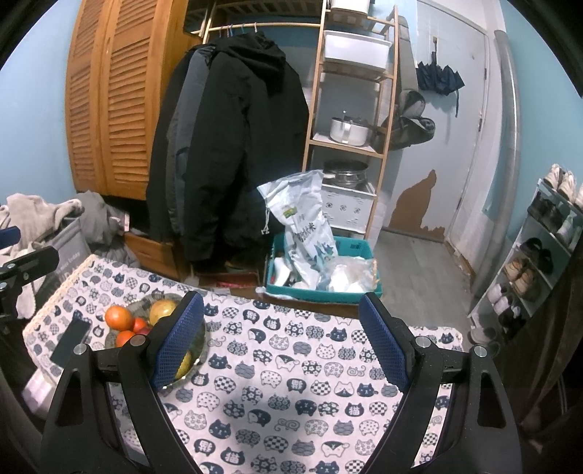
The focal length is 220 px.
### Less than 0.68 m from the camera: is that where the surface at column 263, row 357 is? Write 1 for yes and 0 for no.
1

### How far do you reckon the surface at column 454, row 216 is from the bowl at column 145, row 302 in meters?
about 2.090 m

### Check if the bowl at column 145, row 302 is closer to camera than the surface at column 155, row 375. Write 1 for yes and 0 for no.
0

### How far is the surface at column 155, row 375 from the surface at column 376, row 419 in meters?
about 0.454 m

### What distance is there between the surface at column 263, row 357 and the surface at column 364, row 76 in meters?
about 1.032 m

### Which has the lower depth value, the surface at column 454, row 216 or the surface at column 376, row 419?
the surface at column 376, row 419

